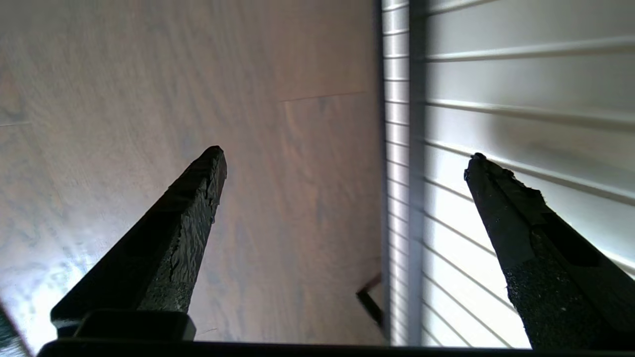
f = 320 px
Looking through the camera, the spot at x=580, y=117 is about 152 millimetres away.
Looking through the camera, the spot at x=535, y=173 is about 179 millimetres away.
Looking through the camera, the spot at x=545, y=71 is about 163 millimetres away.
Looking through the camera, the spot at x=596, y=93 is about 144 millimetres away.
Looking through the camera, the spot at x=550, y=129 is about 166 millimetres away.
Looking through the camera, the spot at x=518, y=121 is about 183 millimetres away.
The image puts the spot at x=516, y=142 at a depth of 187 millimetres.
